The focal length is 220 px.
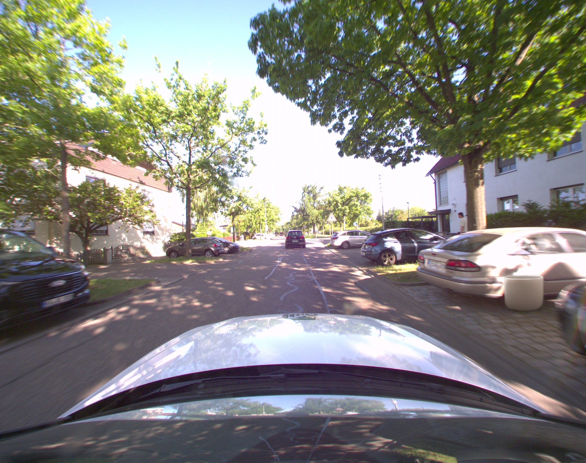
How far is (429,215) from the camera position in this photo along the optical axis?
22.8 metres

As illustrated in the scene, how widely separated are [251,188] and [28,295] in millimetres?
20264

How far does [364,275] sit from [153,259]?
14.2 m

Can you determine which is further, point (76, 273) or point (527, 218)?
point (527, 218)

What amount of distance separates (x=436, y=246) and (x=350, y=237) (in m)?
12.7

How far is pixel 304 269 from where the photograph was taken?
898 centimetres

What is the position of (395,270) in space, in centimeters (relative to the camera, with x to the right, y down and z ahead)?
(318, 128, 708)

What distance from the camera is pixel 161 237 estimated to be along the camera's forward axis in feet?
73.4

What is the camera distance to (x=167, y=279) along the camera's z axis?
8262 millimetres

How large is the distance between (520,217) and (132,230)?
24801 millimetres

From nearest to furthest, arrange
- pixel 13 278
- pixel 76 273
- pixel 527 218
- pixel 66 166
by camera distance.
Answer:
1. pixel 13 278
2. pixel 76 273
3. pixel 66 166
4. pixel 527 218

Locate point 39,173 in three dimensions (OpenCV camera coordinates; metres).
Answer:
(-12.07, -2.65, 10.29)

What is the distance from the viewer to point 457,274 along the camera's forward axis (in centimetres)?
406

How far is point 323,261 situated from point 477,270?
7.47 m

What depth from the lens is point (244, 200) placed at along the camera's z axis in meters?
21.1

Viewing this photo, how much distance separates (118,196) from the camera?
1365cm

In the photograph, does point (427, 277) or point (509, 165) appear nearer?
point (427, 277)

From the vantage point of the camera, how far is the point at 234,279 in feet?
24.9

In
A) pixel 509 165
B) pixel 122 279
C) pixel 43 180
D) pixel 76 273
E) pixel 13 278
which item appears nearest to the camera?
pixel 13 278

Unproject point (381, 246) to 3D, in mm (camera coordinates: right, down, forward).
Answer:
(3421, 661, 8870)

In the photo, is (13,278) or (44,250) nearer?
(13,278)

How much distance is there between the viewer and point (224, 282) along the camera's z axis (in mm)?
7096

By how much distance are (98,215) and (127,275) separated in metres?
5.51
